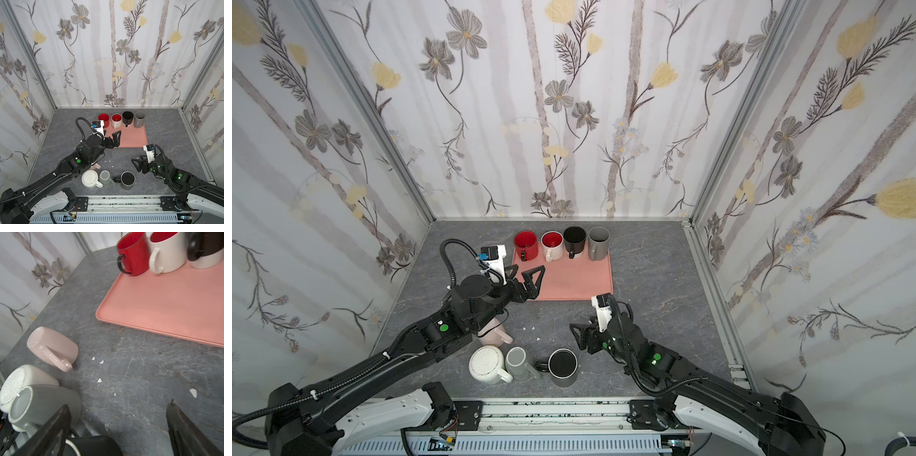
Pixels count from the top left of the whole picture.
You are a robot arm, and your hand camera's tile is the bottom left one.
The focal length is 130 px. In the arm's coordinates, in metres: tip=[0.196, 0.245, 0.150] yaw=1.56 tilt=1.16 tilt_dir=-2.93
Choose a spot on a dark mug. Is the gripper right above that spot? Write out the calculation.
Dark mug: pixel (94, 445)
Where the gripper would land: (158, 426)
Gap right in the picture ≈ -0.073 m
Gap up in the picture ≈ -0.021 m
Picture right, in the arm's axes = (cos(yaw), sin(yaw)) = (cos(1.56), sin(1.56)) = (0.011, 1.000)
Picture up, in the arm's axes = (-sin(yaw), cos(yaw)) = (-1.000, 0.011)
Move = gap right × picture right + gap up × picture up = -0.073 × (0.011, 1.000) + (-0.021) × (-1.000, 0.011) = (0.020, -0.073) m
New position = tip + move = (0.196, 0.245) + (0.020, -0.073) = (0.216, 0.172) m
Length of the move = √(0.020² + (-0.073)²) = 0.076 m
Lined up (within 0.02 m)? 0.076 ≥ 0.02, so no
